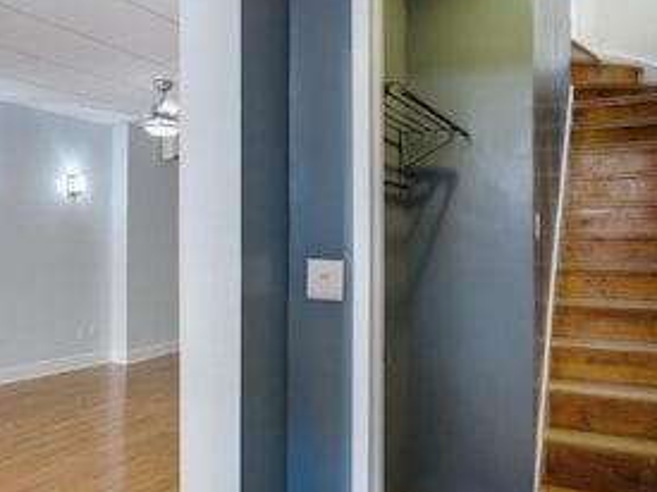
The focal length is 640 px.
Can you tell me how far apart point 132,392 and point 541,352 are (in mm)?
3560

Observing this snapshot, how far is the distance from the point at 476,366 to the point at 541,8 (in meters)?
1.73

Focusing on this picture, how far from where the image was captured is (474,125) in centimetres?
288

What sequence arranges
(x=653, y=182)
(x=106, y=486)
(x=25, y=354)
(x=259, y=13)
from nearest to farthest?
(x=259, y=13), (x=106, y=486), (x=653, y=182), (x=25, y=354)

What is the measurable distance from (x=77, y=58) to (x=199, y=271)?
303 cm

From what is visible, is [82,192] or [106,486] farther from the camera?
[82,192]

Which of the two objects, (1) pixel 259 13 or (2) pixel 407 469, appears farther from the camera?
(2) pixel 407 469

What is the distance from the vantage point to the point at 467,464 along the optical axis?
2.84 m

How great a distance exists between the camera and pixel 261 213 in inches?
68.7

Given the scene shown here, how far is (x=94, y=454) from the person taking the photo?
3732 millimetres

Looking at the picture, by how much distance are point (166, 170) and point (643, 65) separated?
469cm

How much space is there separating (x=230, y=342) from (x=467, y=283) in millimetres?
1481

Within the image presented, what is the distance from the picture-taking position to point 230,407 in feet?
5.43

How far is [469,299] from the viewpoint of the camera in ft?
9.36

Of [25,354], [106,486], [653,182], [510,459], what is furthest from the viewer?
[25,354]

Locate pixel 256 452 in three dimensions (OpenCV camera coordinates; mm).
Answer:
(-200, 559, 1712)

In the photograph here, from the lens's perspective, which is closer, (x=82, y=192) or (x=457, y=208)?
(x=457, y=208)

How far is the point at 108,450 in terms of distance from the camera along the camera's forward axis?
12.6 feet

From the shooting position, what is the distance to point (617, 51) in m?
6.02

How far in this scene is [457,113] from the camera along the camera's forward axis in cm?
291

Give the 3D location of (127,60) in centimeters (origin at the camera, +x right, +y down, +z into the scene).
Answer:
(-135, -123, 418)

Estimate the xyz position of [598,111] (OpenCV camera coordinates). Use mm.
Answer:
(1940, -980, 4826)

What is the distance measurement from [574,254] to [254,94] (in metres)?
2.67
